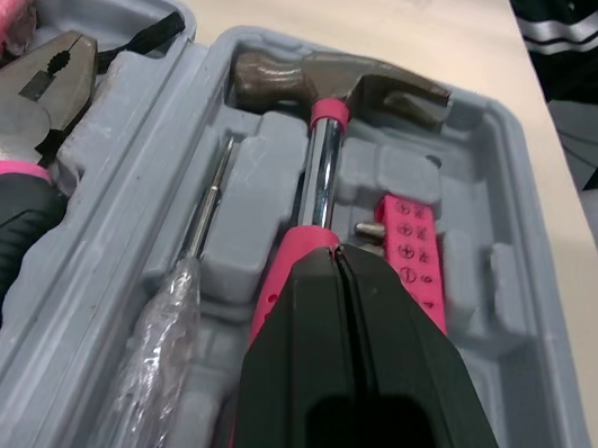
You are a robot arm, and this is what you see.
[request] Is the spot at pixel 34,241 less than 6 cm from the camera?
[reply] No.
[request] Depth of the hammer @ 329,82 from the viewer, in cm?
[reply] 15.5 cm.
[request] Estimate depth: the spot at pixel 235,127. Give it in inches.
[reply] 5.6 in or so.
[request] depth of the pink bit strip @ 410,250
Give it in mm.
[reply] That's 126 mm.
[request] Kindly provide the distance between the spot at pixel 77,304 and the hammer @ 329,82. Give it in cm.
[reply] approx 10.6 cm
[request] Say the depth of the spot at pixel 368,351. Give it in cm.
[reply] 6.3 cm from the camera.
